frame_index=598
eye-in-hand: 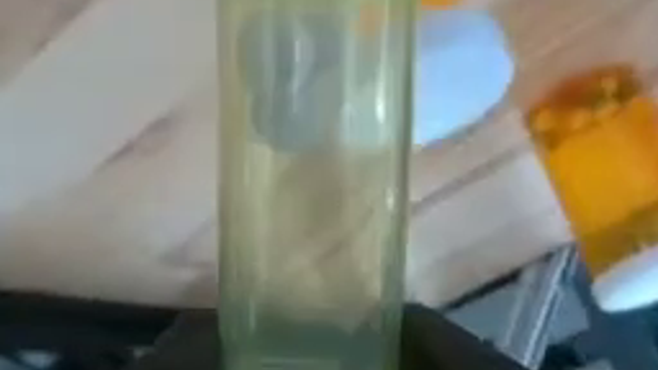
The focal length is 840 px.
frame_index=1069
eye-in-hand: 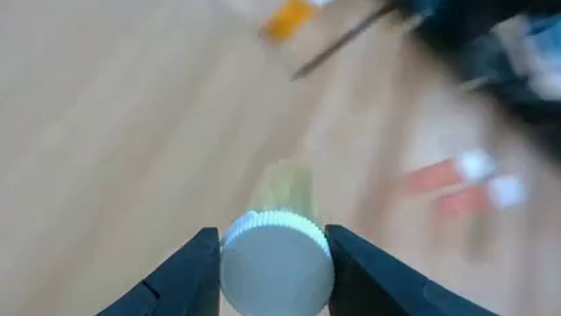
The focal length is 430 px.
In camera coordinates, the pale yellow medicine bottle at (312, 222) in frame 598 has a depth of 93 mm.
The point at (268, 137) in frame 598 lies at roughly 91 mm from the camera.
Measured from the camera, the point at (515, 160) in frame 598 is 311 mm away.
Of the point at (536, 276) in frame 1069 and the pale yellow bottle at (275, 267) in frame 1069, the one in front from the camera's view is the pale yellow bottle at (275, 267) in frame 1069.
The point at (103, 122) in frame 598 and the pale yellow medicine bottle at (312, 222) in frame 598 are 123 mm apart.
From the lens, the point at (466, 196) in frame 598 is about 327 mm away.
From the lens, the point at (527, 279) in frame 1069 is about 487 mm away.
